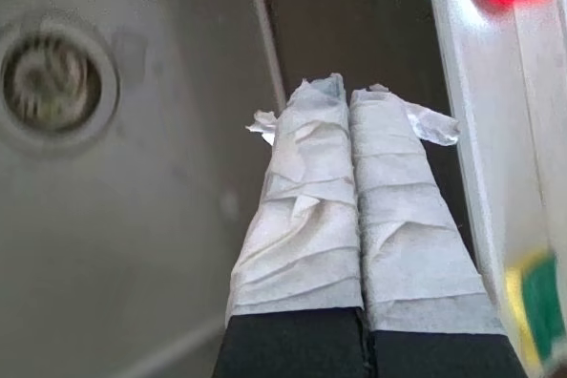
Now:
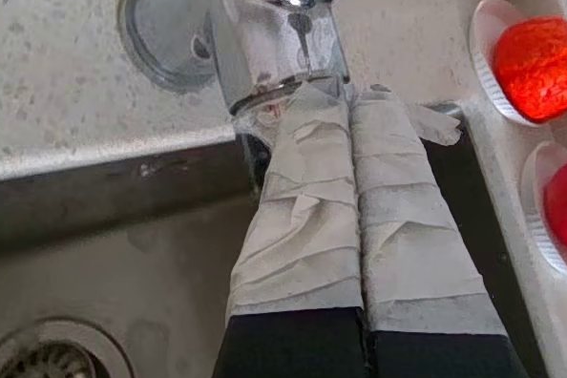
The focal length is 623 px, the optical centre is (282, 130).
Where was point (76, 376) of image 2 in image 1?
[71, 64]
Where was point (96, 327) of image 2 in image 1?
[88, 27]
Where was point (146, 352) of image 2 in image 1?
[127, 54]
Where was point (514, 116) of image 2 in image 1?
out of view
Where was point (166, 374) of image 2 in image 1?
[143, 73]
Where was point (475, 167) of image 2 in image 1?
out of view
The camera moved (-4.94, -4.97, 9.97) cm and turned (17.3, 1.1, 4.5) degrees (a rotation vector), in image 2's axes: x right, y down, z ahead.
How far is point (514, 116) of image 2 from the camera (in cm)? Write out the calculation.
Match in image 1: out of view, so can't triangulate
Depth ≈ 45.2 cm
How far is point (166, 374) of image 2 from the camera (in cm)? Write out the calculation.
Match in image 1: (143, 73)
Lens distortion: small
Without the rotation = (143, 73) rotated by (-17.3, -1.1, -4.5) degrees = (131, 275)
Shift in y = 275 - 374 = -99 px
Pixels from centre = 275 - 130 = 145 px
Depth = (focal length × move down - pixels from centre × move ahead) / shift = (623 × (-4.97) - 145 × 9.97) / (-99) = (-3096.31 - 1445.65) / (-99) = -4541.96 / (-99) = 45.9 cm
